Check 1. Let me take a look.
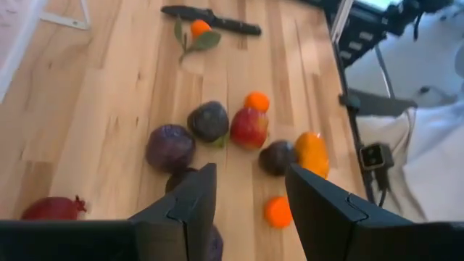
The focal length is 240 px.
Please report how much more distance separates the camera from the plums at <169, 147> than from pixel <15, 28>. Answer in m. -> 0.095 m.
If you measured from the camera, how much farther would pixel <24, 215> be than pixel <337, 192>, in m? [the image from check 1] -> Pixel <24, 215> is 0.150 m farther back.
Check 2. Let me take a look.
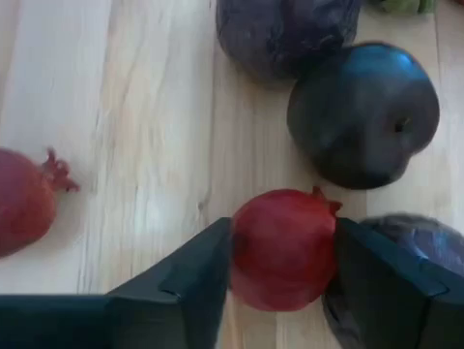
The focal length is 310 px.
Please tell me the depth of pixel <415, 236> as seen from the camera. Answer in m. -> Roughly 0.103 m from the viewpoint.
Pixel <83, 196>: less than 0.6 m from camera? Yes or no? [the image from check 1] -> yes
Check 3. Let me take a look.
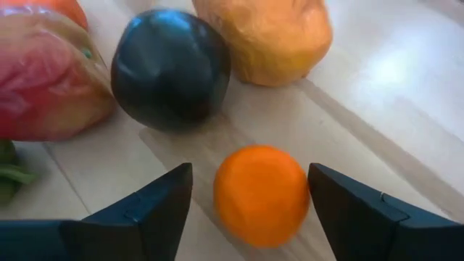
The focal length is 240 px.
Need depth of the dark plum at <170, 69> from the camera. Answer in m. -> Somewhere near 0.092 m.
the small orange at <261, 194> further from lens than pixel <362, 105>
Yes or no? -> no
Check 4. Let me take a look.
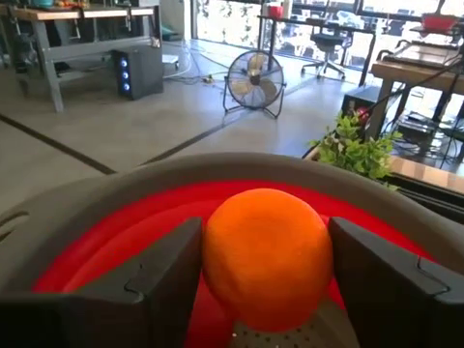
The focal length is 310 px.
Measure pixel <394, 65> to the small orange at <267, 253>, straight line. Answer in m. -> Roughly 1.778 m.
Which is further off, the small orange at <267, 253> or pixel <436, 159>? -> Probably pixel <436, 159>.
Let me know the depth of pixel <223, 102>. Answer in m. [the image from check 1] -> Roughly 0.397 m.
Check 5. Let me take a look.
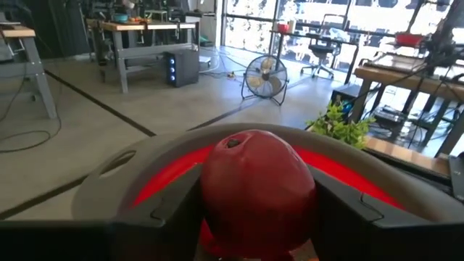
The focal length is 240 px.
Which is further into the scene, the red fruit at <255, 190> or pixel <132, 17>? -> It would be pixel <132, 17>.
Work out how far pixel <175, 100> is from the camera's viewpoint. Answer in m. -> Maybe 2.912 m.
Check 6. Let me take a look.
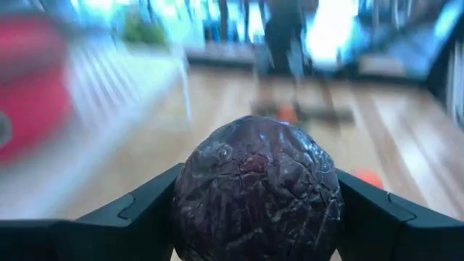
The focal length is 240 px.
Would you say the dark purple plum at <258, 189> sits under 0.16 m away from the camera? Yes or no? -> yes
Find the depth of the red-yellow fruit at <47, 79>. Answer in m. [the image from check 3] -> Looks like 0.092 m.
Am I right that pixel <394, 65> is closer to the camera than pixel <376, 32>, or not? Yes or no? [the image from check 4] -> yes
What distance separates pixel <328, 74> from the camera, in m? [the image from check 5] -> Estimated at 4.253 m.
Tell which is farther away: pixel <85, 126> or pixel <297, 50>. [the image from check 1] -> Pixel <297, 50>.
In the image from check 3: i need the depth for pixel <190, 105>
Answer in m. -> Roughly 0.100 m.
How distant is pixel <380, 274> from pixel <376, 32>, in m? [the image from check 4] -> Just about 4.176 m.
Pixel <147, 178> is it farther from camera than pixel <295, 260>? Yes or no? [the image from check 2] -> yes
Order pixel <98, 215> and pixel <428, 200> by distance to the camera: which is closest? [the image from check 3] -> pixel <98, 215>
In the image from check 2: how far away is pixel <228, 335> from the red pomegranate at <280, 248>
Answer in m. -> I'd say 0.053 m.
